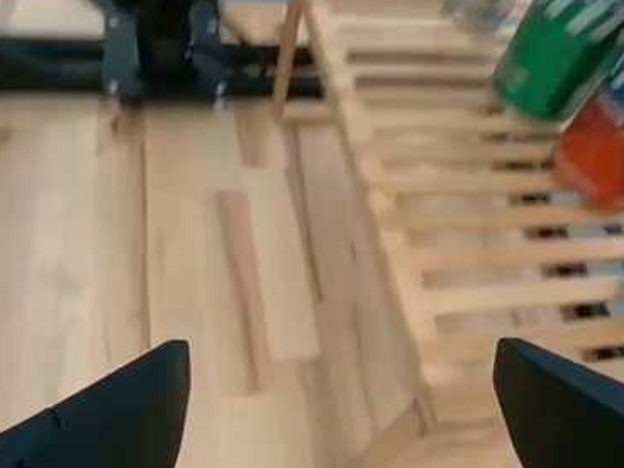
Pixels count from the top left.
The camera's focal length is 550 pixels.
The distance from the camera to pixel column 319, row 141 comes out to 586 mm.
The camera is separated from pixel column 473, row 136 by 376 mm.
The distance from the camera to pixel column 253, row 183 comes out to 533 mm.
In camera coordinates, pixel column 565, row 448 has a depth of 82 mm.
Of pixel column 311, row 302 and pixel column 428, row 385, nearest the camera position is pixel column 428, row 385.
From the look of it, pixel column 465, row 416 is 254 mm from the camera.
distance from pixel column 311, row 302 to pixel column 319, row 141 is roughly 195 mm
